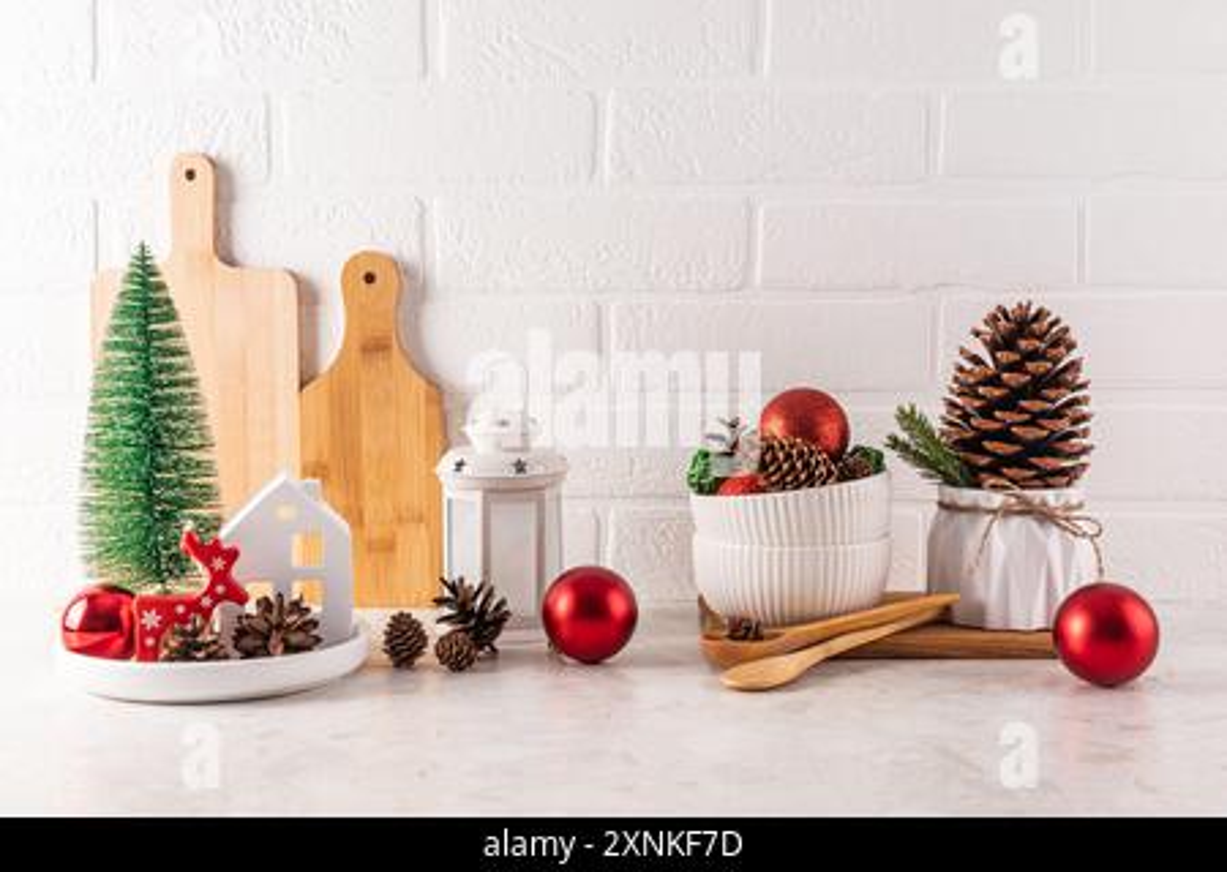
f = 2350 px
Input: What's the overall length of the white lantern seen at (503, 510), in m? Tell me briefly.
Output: around 0.15 m
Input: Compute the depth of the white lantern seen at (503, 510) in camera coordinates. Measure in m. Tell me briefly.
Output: It's 1.69 m away.
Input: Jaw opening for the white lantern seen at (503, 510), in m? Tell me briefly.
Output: That'd be about 0.08 m.
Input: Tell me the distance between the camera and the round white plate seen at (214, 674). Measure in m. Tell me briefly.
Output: 1.53 m from the camera.
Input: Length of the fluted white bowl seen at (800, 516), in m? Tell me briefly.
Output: My estimate is 0.14 m.
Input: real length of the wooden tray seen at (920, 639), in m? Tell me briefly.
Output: 0.25 m or so.
